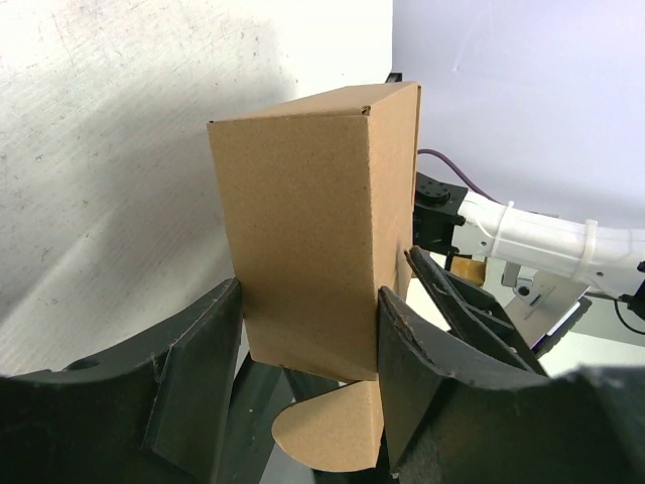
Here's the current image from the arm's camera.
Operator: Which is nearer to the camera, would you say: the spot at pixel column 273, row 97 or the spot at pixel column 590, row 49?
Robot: the spot at pixel column 273, row 97
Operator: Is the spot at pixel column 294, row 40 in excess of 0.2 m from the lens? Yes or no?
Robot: yes
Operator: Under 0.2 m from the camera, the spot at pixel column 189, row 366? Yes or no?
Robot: yes
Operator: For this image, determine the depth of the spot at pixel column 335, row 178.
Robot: approximately 0.115 m
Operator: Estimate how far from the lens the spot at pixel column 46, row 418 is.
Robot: approximately 0.049 m
